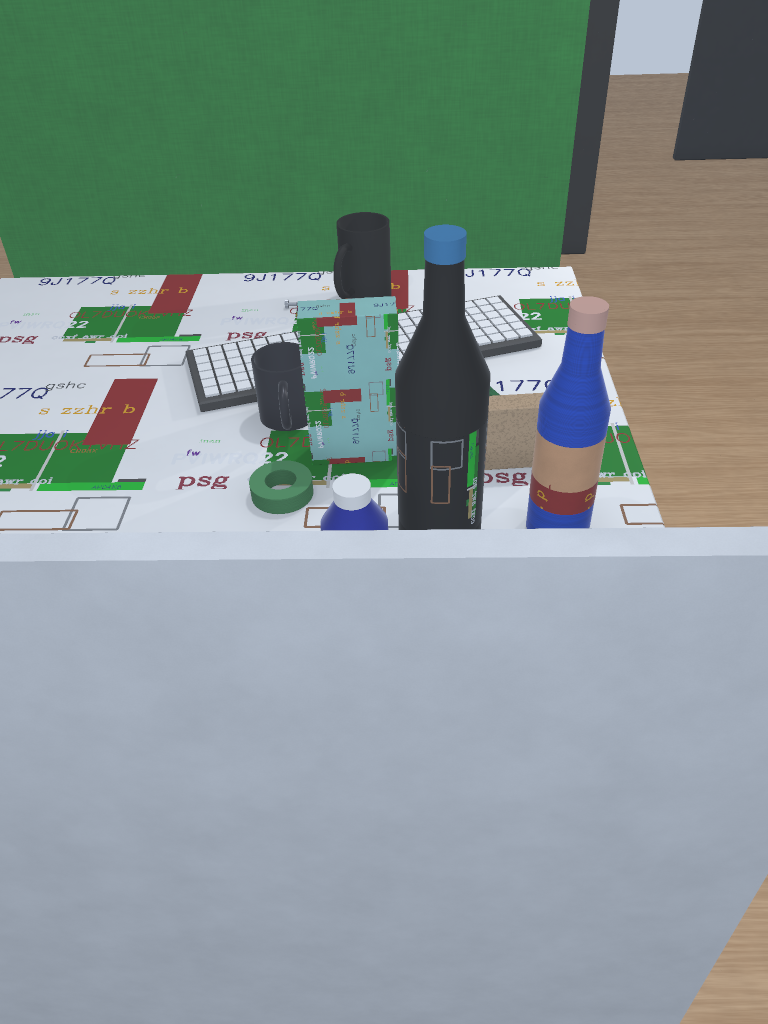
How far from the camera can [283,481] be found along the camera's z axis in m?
0.849

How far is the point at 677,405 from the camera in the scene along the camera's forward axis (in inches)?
86.38

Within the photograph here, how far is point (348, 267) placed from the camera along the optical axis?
1102 millimetres

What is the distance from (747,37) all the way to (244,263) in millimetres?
2989

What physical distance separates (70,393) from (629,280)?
2233 millimetres

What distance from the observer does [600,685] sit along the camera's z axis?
45.0cm

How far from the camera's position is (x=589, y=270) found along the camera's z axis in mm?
2832

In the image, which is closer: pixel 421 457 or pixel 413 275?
pixel 421 457

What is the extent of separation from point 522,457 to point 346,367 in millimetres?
205

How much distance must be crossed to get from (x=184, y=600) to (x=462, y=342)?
0.310 m

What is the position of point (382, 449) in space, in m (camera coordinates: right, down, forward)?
(-0.002, -0.066, 0.865)

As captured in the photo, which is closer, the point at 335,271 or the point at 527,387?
the point at 527,387

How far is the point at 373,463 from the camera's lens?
0.873 metres

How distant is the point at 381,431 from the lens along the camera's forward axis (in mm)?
849

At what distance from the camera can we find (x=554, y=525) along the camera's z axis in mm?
752

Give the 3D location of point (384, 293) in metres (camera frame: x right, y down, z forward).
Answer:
(0.001, -0.301, 1.131)

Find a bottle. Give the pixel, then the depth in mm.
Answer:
(572, 426), 679 mm

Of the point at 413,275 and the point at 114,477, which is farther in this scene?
the point at 413,275
